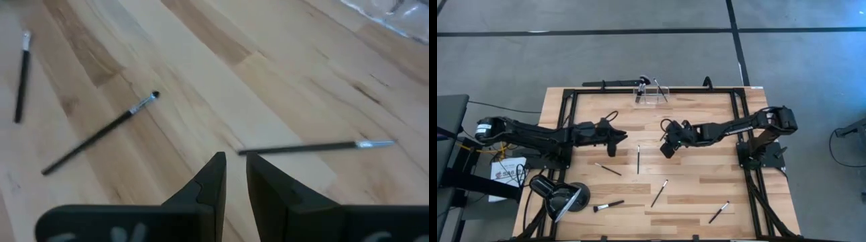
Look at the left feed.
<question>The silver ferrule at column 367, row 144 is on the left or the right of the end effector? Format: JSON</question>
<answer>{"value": "right"}</answer>
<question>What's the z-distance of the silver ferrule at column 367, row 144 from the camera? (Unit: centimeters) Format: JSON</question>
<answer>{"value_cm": 19.1}</answer>
